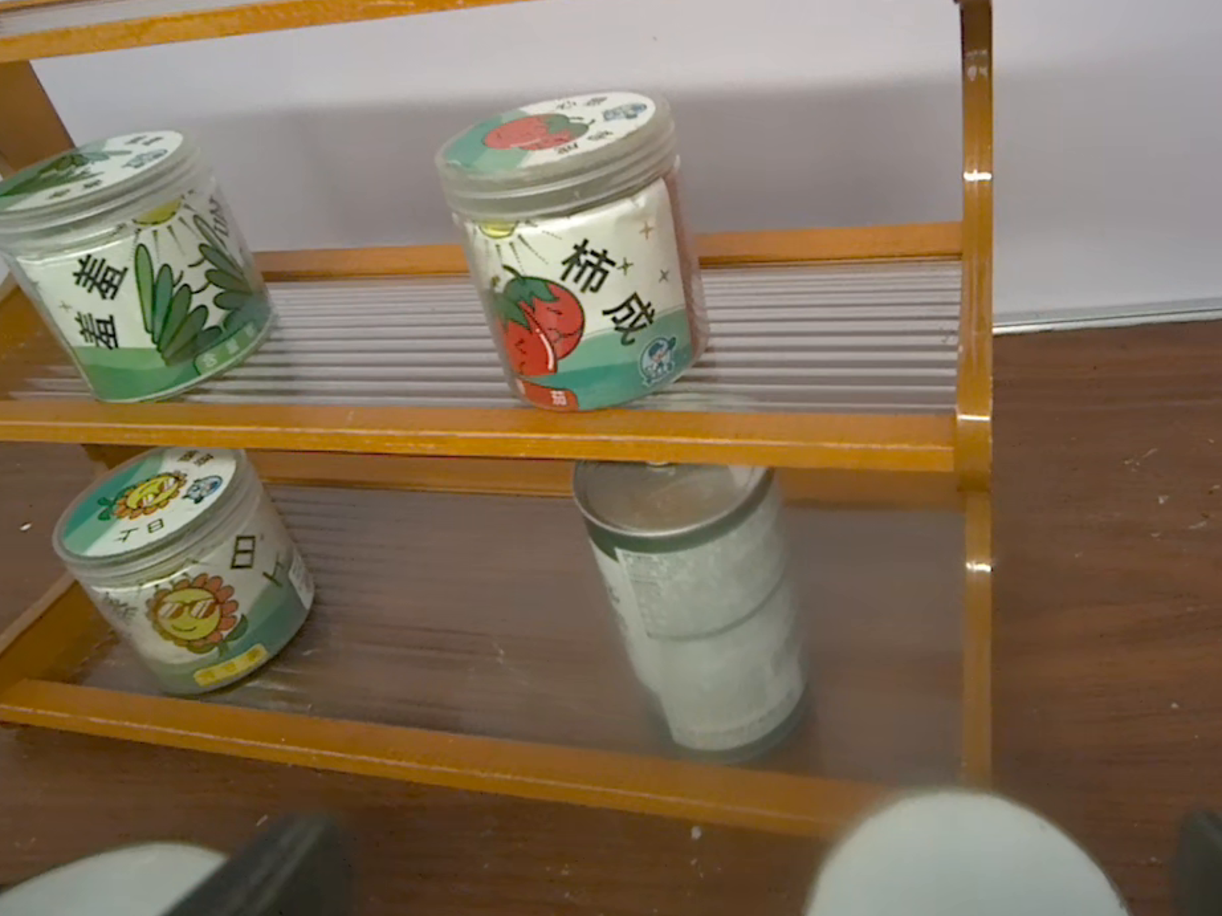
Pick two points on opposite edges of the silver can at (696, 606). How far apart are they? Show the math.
Actual size ≈ 6.7 cm
Opposite edges: (617, 617), (791, 593)
Size in pixels = √((791 − 617)² + (617 − 593)²) = 176 px
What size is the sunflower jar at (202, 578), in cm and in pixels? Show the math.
Actual size ≈ 11.3 cm
Opposite edges: (124, 466), (262, 663)
Size in pixels = √((262 − 124)² + (663 − 466)²) = 241 px
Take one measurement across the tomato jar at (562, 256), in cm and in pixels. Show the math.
Actual size ≈ 7.7 cm
Opposite edges: (471, 275), (687, 232)
Size in pixels = √((687 − 471)² + (275 − 232)²) = 220 px
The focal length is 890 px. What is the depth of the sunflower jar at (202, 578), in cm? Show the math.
Depth = focal length × actual size ÷ size in pixels = 890 × 11.3 ÷ 241 = 41.7 cm
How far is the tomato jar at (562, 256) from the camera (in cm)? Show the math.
Depth = focal length × actual size ÷ size in pixels = 890 × 7.7 ÷ 220 = 31.1 cm
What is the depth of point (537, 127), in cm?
32.1
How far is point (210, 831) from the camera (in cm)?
39.4
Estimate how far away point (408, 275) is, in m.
0.45
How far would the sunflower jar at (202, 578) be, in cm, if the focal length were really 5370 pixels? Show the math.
Depth = focal length × actual size ÷ size in pixels = 5370 × 11.3 ÷ 241 = 251.8 cm
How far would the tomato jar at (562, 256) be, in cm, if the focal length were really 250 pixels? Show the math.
Depth = focal length × actual size ÷ size in pixels = 250 × 7.7 ÷ 220 = 8.8 cm
